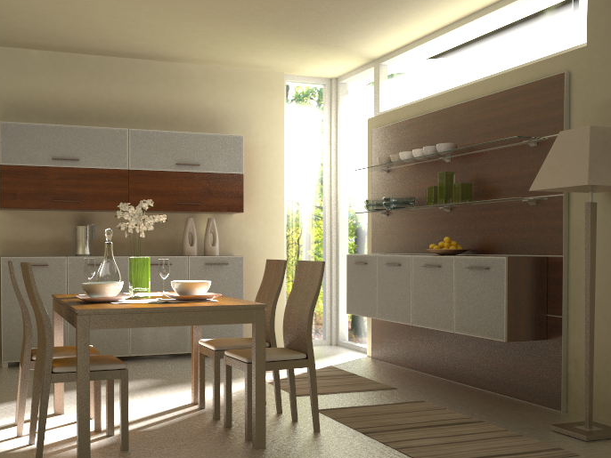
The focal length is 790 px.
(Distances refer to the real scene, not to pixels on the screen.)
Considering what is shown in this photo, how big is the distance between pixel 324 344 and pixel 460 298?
11.0 ft

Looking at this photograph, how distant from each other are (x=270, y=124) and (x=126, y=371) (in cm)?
477

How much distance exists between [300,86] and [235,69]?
0.80 metres

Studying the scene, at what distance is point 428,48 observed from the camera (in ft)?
23.5

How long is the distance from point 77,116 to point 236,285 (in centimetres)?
228

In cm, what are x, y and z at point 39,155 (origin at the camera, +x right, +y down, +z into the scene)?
(-245, -68, 732)

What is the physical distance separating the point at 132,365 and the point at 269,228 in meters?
2.16

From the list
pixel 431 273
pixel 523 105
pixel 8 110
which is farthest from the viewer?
pixel 8 110

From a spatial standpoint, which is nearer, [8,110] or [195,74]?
[8,110]

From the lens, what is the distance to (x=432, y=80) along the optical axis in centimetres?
709

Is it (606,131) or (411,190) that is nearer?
(606,131)

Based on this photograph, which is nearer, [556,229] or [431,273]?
[556,229]

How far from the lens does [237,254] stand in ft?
27.5

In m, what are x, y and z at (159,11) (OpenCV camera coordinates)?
(-1.17, -1.74, 6.43)

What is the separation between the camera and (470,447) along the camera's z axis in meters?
4.24

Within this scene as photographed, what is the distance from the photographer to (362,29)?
274 inches

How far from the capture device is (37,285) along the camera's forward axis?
23.9 feet

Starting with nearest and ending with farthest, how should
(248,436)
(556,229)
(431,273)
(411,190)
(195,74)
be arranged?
(248,436)
(556,229)
(431,273)
(411,190)
(195,74)

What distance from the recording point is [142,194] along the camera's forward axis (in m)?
7.67

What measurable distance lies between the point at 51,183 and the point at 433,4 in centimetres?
377

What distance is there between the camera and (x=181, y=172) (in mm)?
7824

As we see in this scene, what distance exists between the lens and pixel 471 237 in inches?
244

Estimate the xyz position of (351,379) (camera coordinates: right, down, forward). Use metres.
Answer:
(0.38, 1.25, 6.51)
